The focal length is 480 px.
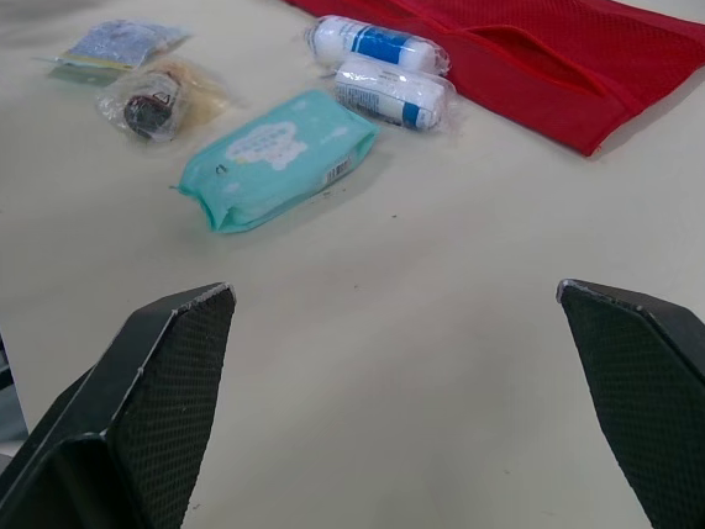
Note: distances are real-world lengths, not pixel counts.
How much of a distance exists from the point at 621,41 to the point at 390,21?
0.161 meters

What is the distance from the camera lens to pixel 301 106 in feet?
0.853

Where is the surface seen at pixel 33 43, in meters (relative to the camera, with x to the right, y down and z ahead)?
(-0.264, -0.183, 0.395)

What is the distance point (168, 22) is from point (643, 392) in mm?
450

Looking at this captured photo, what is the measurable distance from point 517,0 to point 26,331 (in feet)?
1.303

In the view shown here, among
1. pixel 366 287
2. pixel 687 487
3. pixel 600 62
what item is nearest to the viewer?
pixel 687 487

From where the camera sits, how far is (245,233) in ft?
0.777

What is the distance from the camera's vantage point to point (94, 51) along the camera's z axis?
1.229ft

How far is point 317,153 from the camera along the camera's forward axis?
23.9cm

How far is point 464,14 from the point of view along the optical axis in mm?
366

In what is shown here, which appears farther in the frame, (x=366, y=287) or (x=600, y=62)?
(x=600, y=62)

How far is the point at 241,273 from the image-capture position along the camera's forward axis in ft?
0.719

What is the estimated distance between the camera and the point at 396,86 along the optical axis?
28.3 cm

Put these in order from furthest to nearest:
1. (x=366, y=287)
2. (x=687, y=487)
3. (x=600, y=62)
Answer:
(x=600, y=62), (x=366, y=287), (x=687, y=487)

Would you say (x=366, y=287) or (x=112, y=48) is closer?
(x=366, y=287)

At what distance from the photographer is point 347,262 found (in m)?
0.220

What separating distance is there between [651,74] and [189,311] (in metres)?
0.333

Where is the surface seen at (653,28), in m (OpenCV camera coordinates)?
(0.208, -0.163, 0.334)

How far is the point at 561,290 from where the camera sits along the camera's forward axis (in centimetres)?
10.2

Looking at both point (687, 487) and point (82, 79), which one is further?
point (82, 79)

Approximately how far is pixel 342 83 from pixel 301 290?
0.492 feet

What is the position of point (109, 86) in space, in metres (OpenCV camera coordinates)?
(-0.171, -0.125, 0.338)

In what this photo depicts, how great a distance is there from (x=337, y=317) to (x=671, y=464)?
13.9 centimetres
